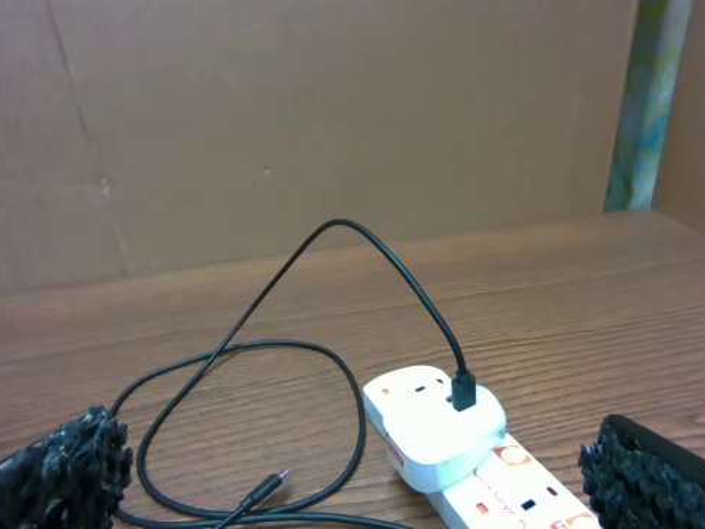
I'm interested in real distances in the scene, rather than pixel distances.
- pixel (332, 354) → pixel (47, 60) length: 0.432 m.
- deeper of pixel (121, 326) and pixel (210, 394): Pixel (121, 326).
- pixel (332, 354) depth (from camera): 0.418 m.
